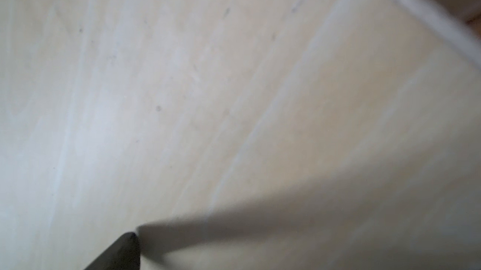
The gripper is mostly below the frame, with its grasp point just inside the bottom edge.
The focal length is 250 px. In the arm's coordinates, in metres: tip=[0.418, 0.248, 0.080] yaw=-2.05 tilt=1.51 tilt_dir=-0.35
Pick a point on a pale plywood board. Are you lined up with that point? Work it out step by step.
Pale plywood board: pixel (155, 63)
Going straight down, the gripper lands at: (251, 252)
Error right in the picture ≈ 0.046 m (as if seen from straight overhead; perspective puts the point's pixel left of the landing spot)
Error up in the picture ≈ 0.017 m
Picture right, in the arm's axes = (cos(yaw), sin(yaw)) = (cos(-2.05), sin(-2.05)) = (-0.461, -0.887)
Picture up, in the arm's axes = (-sin(yaw), cos(yaw)) = (0.887, -0.461)
Move = error right · picture right + error up · picture up = 0.046 · (-0.461, -0.887) + 0.017 · (0.887, -0.461) = (-0.006, -0.049) m
Target = tip + move = (0.418, 0.248) + (-0.006, -0.049) = (0.412, 0.199) m
Length of the move = √((-0.006)² + (-0.049)²) = 0.049 m
Lined up (within 0.02 m)? 0.049 ≥ 0.02, so no
